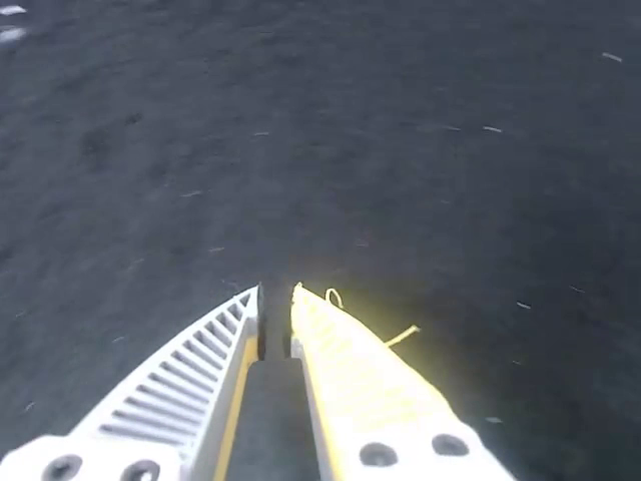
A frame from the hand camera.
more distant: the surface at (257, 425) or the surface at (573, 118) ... surface at (573, 118)
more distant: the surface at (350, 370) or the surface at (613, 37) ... surface at (613, 37)
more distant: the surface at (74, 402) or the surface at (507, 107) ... surface at (507, 107)
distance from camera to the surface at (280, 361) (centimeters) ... 15.5
